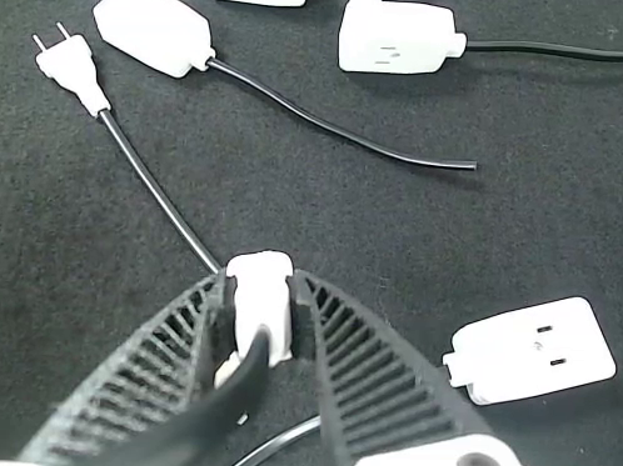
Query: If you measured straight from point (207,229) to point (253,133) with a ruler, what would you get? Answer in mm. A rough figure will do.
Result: around 52mm
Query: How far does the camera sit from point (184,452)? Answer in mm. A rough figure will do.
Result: around 82mm
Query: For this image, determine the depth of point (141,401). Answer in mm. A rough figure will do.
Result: around 91mm
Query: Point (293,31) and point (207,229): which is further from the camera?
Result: point (293,31)
